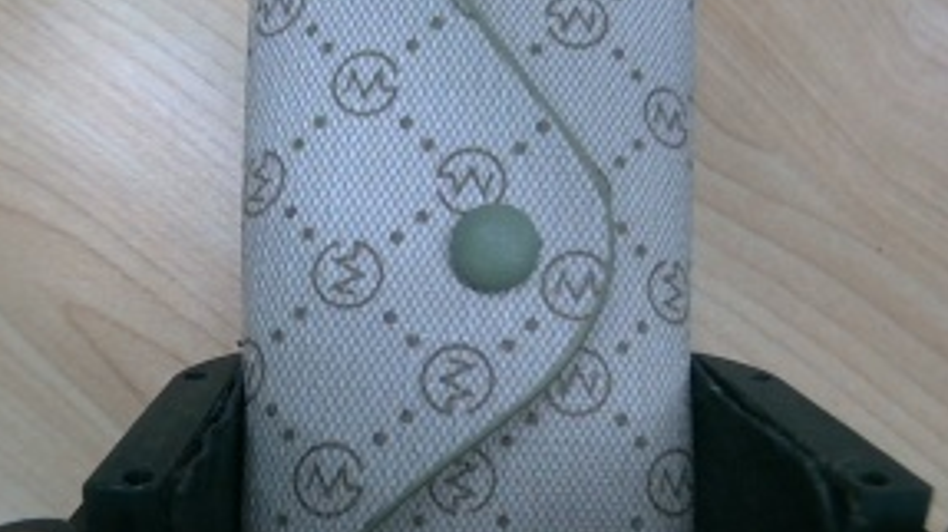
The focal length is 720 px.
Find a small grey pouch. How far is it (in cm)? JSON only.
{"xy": [467, 272], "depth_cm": 7.7}
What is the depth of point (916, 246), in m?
0.174
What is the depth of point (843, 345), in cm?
17.0
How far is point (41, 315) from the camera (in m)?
0.148
